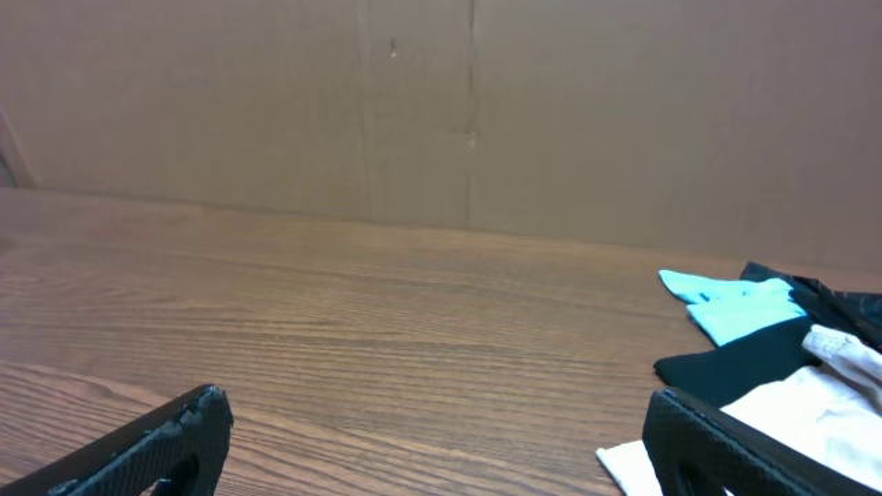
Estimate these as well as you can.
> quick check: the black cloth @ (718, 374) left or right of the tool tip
Right.
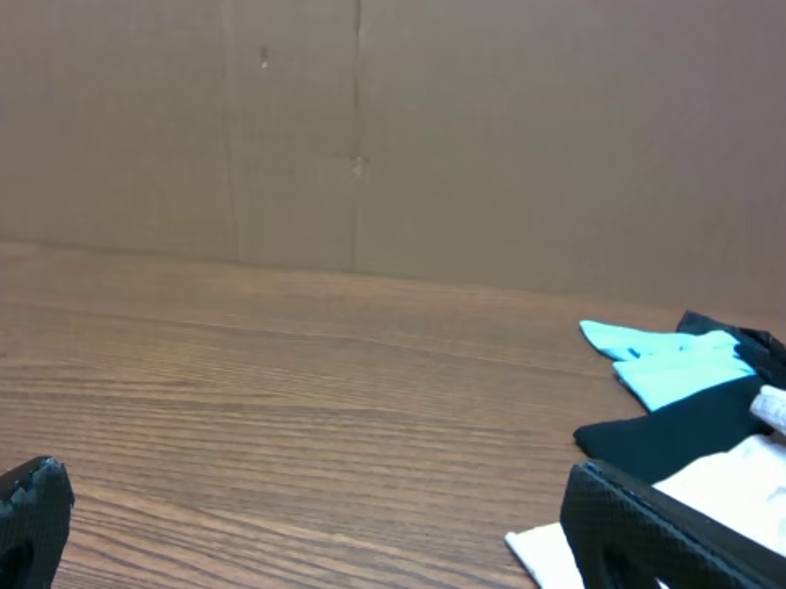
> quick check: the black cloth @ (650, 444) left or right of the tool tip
Right.
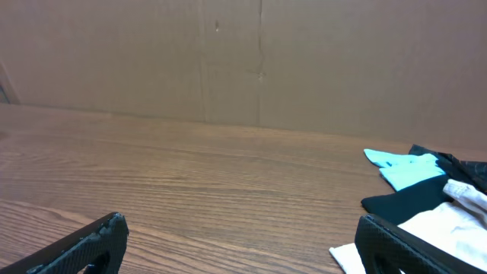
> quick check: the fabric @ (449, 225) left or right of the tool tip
Right.
